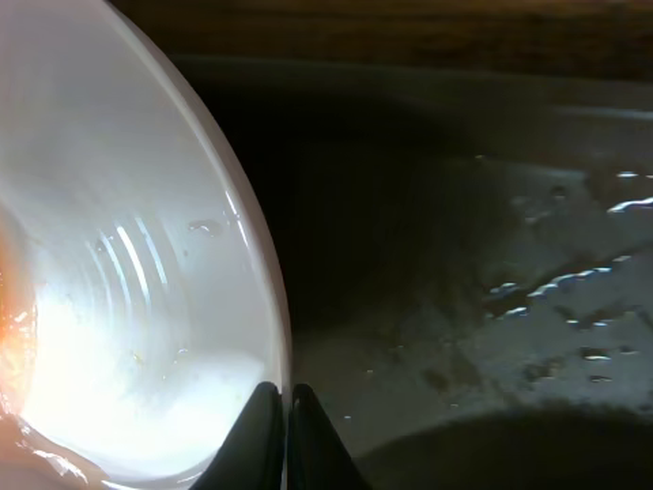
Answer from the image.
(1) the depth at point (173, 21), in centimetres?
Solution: 10.7 centimetres
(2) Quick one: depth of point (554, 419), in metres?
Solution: 0.100 metres
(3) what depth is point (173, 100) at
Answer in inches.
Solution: 4.1 inches
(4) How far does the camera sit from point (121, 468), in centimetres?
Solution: 14.4 centimetres
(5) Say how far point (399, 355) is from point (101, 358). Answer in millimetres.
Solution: 96 millimetres
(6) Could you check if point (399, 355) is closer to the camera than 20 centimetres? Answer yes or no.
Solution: yes
